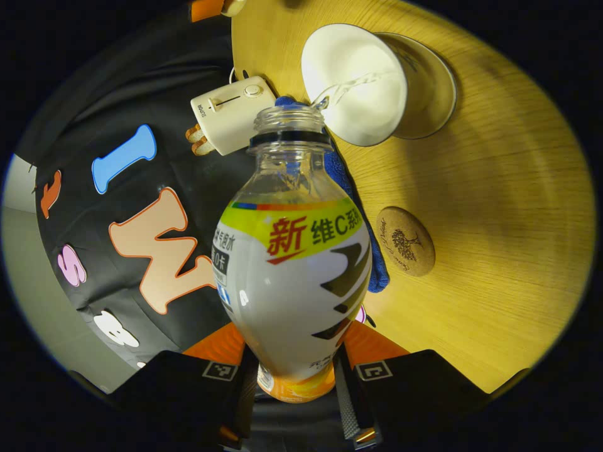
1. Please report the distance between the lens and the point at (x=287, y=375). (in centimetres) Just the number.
8.2
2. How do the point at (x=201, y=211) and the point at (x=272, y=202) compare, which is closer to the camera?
point at (x=272, y=202)
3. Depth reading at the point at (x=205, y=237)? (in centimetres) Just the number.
49.7
